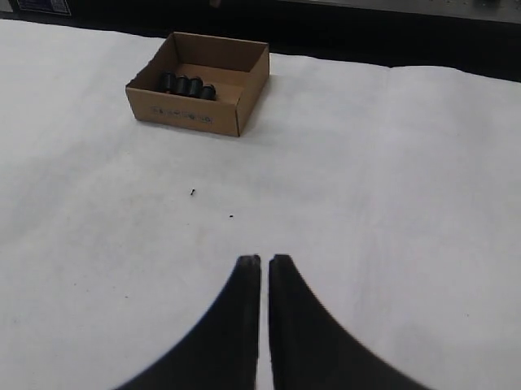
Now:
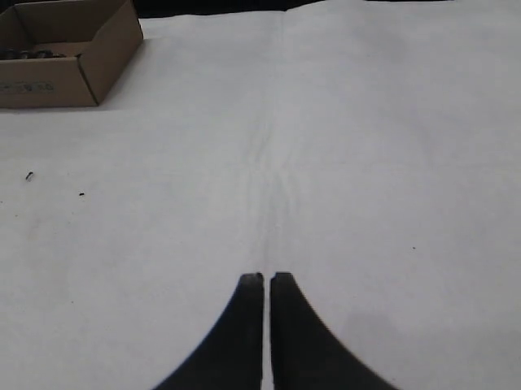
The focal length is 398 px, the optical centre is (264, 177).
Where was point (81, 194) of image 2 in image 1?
[231, 216]
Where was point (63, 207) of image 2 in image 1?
[220, 224]
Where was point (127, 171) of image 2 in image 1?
[263, 203]
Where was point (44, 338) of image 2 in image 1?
hidden
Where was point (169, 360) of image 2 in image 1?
hidden
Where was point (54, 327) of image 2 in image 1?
hidden
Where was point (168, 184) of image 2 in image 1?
[293, 223]
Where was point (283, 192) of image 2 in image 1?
[377, 250]
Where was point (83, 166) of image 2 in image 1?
[231, 192]
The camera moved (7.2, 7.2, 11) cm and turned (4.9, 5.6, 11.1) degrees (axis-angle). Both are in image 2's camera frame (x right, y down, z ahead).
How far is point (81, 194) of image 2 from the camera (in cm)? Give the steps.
Same point in image 1: (231, 216)
Lens distortion: small
Without the rotation = (231, 216) rotated by (-4.9, -5.6, -11.1) degrees = (203, 261)
Shift in x = 203 − 81 = 122 px
Pixels from centre = 203 − 264 = -61 px
Depth = (focal length × move right − pixels from centre × move ahead) / shift = (398 × 7.2 − (-61) × 11) / 122 = (2865.6 − (-671)) / 122 = 3536.6 / 122 = 29.0 cm
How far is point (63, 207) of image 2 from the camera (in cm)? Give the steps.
Same point in image 1: (220, 224)
Lens distortion: small
Without the rotation = (220, 224) rotated by (-4.9, -5.6, -11.1) degrees = (193, 271)
Shift in x = 193 − 63 = 130 px
Pixels from centre = 193 − 264 = -71 px
Depth = (focal length × move right − pixels from centre × move ahead) / shift = (398 × 7.2 − (-71) × 11) / 130 = (2865.6 − (-781)) / 130 = 3646.6 / 130 = 28.1 cm
